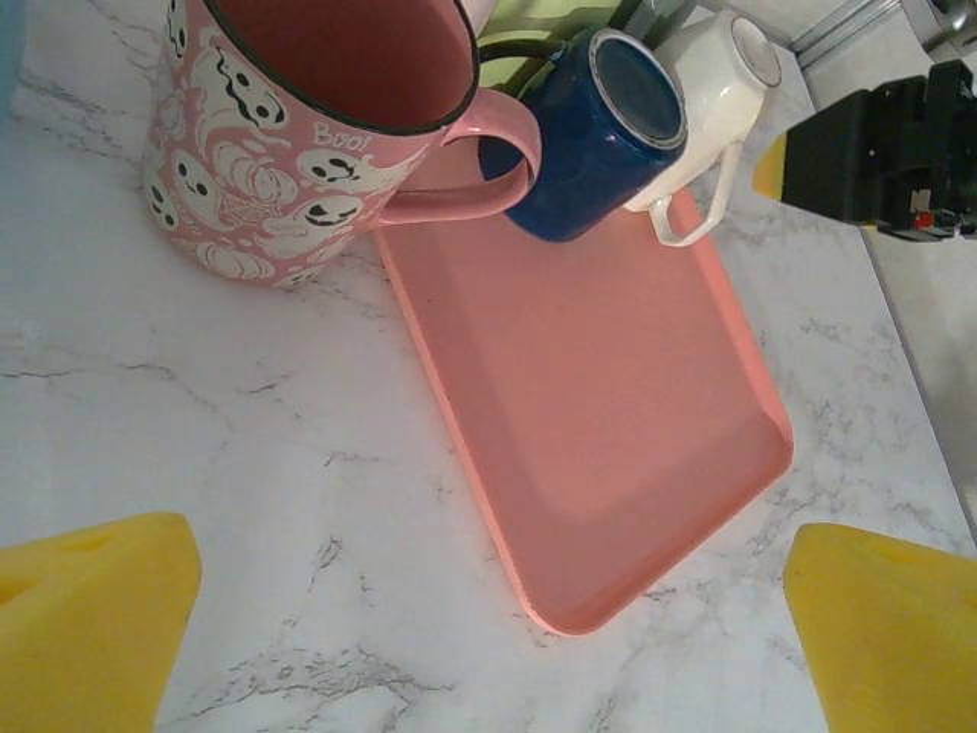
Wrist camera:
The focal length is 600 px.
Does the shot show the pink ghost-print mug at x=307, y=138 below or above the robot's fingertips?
above
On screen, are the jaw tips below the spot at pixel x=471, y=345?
yes
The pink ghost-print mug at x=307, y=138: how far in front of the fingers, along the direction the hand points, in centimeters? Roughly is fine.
approx. 10 cm
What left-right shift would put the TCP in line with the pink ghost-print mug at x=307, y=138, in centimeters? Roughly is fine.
left by 5 cm
